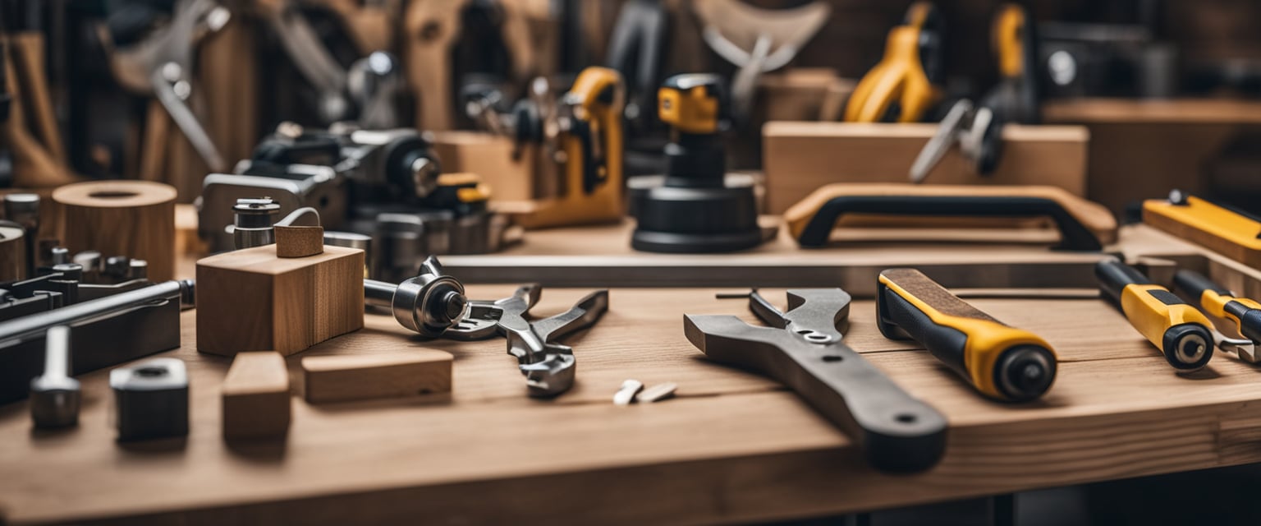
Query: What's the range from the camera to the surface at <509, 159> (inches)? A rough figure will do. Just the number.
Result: 77
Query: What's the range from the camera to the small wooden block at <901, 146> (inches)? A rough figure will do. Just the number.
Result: 77
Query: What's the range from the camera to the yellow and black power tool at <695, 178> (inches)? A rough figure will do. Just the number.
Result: 70
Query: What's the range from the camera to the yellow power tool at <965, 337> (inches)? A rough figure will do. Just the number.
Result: 50
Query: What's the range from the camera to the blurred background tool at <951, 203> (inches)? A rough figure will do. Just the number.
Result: 68
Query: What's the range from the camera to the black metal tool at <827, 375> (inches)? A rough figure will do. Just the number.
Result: 48
